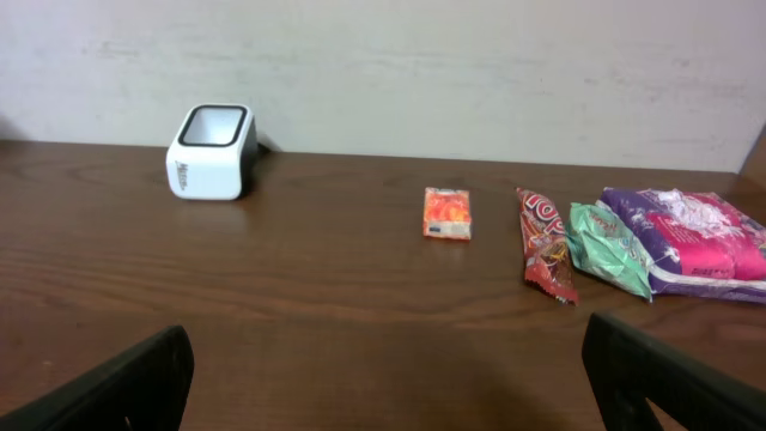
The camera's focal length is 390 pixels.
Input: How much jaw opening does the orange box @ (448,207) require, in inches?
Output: 2.0 inches
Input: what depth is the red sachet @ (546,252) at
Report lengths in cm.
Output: 37.5 centimetres
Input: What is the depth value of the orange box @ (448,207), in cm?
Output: 43.4 centimetres
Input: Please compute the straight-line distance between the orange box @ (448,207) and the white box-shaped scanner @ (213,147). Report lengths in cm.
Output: 28.2 centimetres
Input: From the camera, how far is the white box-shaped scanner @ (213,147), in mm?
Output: 455 millimetres
